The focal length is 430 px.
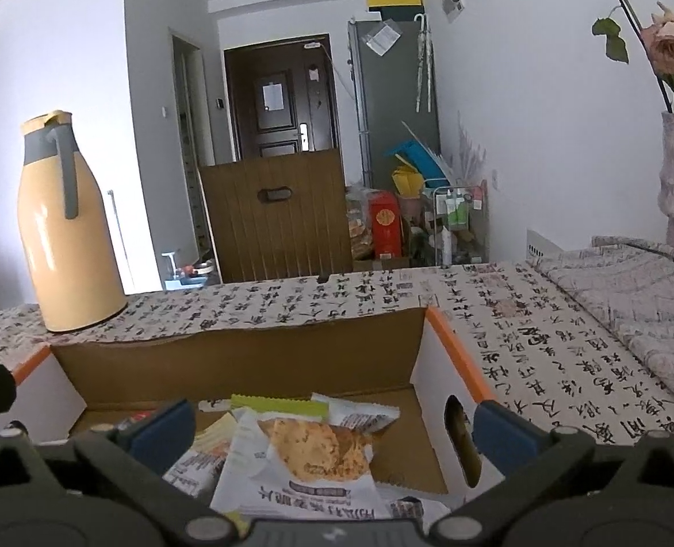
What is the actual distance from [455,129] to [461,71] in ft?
1.338

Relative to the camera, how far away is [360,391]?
12.81 inches

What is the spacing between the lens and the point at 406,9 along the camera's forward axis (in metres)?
2.630

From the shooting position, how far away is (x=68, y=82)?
2.286 metres

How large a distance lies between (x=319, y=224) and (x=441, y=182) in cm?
147.1

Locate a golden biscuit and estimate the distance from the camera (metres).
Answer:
[311, 455], 0.176 metres

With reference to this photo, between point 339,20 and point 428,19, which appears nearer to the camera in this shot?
point 428,19

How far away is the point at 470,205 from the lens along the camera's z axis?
191.4 cm

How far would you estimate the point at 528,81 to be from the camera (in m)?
1.225

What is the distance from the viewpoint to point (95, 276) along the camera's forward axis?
1.734 ft

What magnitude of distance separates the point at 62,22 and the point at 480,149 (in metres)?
2.834

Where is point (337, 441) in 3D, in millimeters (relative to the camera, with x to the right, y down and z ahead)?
(0, 77, 185)

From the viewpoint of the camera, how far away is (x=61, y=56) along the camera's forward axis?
2.217 metres

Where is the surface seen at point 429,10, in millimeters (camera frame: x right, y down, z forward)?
(615, -1786, 2450)

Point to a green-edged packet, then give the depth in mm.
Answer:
(276, 404), 235 mm

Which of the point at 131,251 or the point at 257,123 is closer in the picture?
the point at 131,251

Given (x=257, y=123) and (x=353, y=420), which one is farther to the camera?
(x=257, y=123)

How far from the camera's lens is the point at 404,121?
2.838m

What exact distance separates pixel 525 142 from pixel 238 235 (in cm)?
101.6
